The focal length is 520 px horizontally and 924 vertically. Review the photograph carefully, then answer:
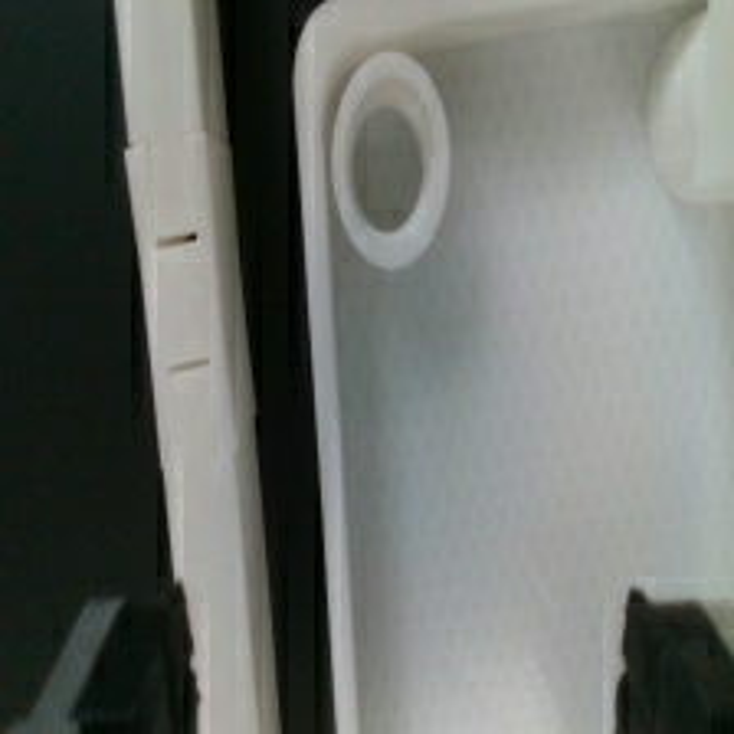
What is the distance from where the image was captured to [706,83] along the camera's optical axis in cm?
14.6

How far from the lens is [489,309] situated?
17.5cm

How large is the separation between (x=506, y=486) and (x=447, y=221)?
5.6cm

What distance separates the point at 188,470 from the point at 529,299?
11.3 cm

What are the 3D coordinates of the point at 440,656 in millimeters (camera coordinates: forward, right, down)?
(183, 24, 59)

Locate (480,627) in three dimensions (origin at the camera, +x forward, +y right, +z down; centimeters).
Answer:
(18.3, 3.8, 5.3)

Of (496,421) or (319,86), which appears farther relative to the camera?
(496,421)

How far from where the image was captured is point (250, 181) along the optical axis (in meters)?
0.169

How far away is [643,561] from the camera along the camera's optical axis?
0.184 meters

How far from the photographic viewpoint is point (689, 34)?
0.494ft

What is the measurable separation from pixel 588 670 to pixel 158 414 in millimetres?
153

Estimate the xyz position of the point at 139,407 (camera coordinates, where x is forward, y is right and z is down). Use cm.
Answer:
(17.4, -7.8, 0.9)

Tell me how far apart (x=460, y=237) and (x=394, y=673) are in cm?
8.9

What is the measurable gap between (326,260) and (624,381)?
0.107 m

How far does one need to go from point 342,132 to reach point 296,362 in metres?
0.051

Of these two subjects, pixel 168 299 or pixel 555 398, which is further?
pixel 555 398

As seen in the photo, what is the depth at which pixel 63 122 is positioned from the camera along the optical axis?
6.52 inches

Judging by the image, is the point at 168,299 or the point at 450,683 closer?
the point at 168,299

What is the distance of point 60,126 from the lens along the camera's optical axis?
6.53 inches

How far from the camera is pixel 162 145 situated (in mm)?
140

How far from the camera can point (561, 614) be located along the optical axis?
18.4 cm
